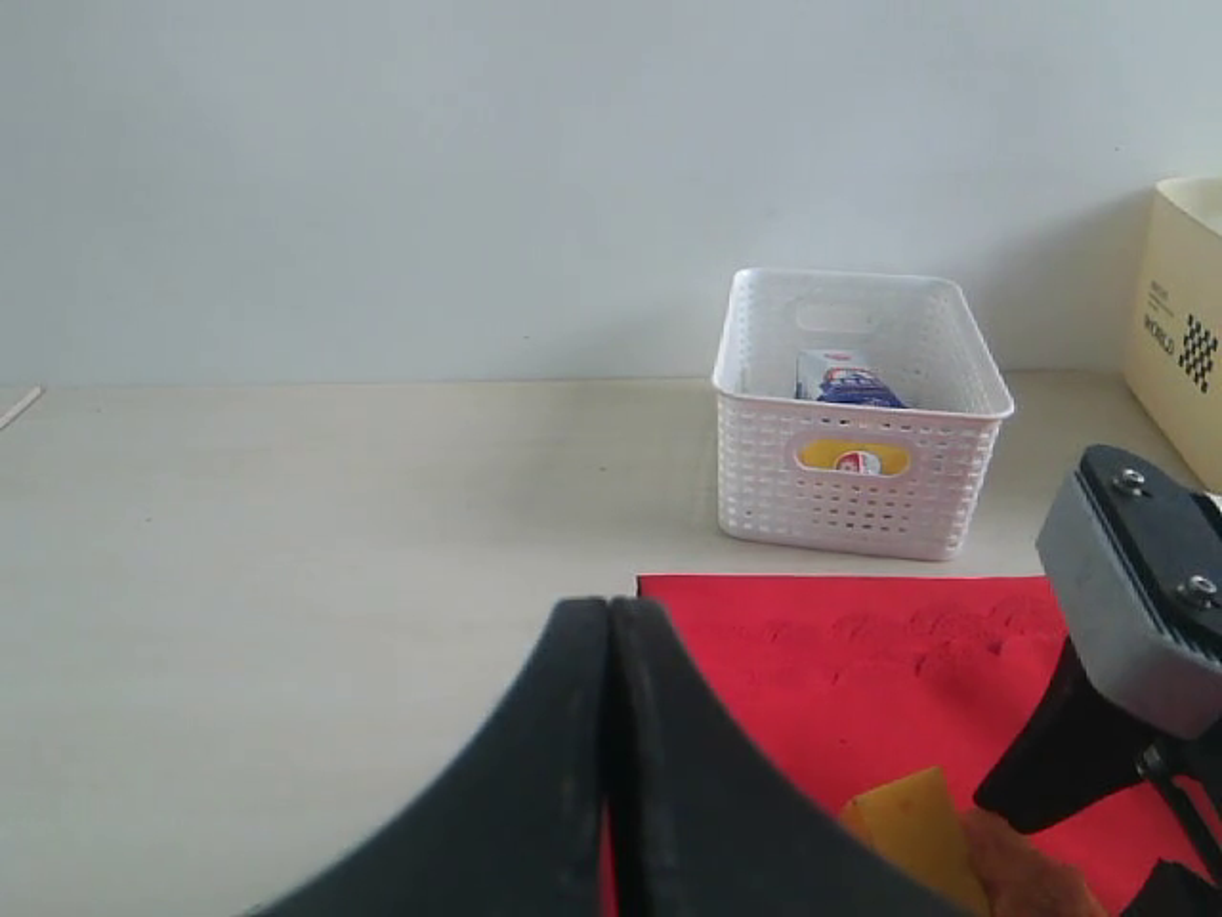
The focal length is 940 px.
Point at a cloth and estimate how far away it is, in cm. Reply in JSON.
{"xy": [863, 682], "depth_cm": 41.4}
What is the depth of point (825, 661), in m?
0.427
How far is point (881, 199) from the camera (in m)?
0.656
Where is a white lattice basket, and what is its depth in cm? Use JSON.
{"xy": [913, 325], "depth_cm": 65.1}
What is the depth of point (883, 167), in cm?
64.5
